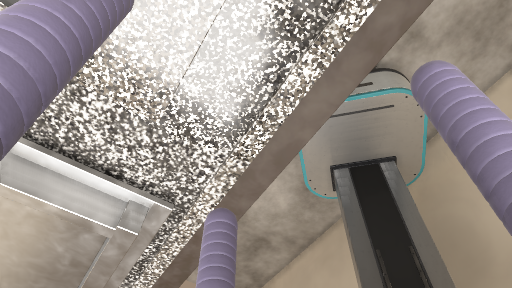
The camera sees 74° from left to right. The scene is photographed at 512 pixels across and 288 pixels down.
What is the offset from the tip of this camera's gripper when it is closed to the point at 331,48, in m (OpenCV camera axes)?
(0.105, -0.119, 0.337)

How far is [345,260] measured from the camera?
5.770 feet

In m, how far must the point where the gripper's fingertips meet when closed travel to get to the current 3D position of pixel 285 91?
0.385

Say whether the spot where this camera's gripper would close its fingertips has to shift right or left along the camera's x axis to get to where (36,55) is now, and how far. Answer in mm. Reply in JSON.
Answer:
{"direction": "left", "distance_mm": 38}

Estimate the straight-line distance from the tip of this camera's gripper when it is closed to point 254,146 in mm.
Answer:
438

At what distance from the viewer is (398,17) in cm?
55.6

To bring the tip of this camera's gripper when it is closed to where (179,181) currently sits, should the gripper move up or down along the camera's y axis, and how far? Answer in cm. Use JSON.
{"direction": "down", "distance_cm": 8.5}

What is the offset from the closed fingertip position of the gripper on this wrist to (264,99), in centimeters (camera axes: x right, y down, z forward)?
(1.3, -5.6, 39.7)

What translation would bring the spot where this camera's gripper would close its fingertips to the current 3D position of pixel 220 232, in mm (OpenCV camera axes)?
(-17, 56, 19)

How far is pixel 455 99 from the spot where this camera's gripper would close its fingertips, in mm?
70

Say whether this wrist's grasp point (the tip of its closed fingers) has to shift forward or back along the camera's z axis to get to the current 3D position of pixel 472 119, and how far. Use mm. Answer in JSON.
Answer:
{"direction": "back", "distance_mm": 45}

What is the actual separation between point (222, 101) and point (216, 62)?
0.213ft

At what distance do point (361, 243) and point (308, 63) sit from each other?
0.783 metres

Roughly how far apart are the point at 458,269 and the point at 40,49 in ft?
4.794

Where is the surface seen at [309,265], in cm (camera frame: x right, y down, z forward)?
(31.5, 71.5, 201.1)

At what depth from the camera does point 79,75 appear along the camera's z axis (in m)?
0.518

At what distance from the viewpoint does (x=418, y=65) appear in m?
1.428

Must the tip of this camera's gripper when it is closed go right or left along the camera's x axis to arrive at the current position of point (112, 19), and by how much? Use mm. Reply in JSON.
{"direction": "left", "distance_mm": 38}

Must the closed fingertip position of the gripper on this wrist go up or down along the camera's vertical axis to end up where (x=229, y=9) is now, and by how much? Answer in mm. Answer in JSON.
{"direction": "up", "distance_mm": 168}

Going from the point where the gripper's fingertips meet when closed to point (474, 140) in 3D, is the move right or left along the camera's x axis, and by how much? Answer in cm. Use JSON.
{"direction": "right", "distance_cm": 5.8}
